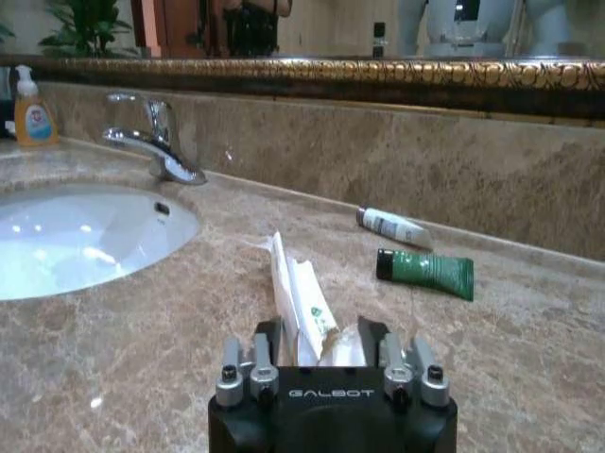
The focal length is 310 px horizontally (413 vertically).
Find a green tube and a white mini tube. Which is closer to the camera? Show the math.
Green tube: at (446, 274), depth ~ 32.1 cm
White mini tube: at (389, 226), depth ~ 42.1 cm
Comparison: 32.1 < 42.1
Closer to the camera: green tube
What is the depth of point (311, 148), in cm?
55.0
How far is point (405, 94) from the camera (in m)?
0.457
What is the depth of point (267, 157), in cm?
59.7
